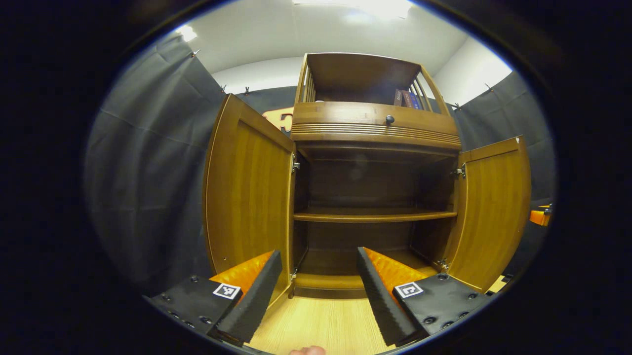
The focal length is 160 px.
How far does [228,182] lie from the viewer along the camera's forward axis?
189 millimetres

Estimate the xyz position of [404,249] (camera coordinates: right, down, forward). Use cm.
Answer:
(48.1, 41.9, 67.4)

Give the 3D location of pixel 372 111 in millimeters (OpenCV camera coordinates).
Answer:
(176, -240, 419)

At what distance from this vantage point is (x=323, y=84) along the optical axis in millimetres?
772

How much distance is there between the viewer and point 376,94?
0.80 m

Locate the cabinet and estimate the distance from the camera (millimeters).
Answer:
(375, 130), 412 millimeters

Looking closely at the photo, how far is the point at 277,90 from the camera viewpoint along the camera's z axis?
3.452ft

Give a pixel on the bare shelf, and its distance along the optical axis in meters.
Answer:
(375, 215), 0.430 meters

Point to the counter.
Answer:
[325,325]

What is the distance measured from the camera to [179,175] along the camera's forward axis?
61.2 cm

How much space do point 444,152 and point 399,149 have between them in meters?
0.17

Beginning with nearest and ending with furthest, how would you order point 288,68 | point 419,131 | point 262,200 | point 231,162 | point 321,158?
point 231,162 → point 262,200 → point 419,131 → point 321,158 → point 288,68

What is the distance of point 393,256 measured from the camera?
0.61m

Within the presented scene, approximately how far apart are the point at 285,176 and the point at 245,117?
8.20 inches

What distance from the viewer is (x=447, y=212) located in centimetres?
39.0

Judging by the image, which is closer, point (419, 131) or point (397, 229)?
point (419, 131)

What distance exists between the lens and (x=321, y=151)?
20.21 inches

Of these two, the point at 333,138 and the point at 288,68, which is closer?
the point at 333,138

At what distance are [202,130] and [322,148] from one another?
0.84 metres

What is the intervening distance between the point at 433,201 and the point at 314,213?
506mm
